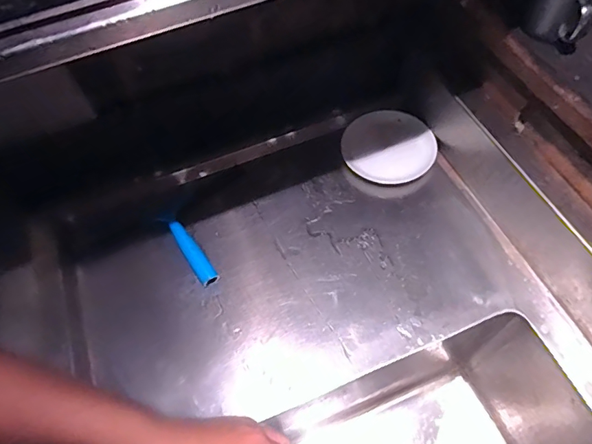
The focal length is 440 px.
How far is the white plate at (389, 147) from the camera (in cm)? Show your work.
Endpoints: (340, 147), (438, 147)
True size ≈ 15.6 cm
Apparent size = 438 - 340 = 98 px
Distance from the camera = focal length · true size / apparent size = 440 · 15.6 / 98 = 70.0 cm
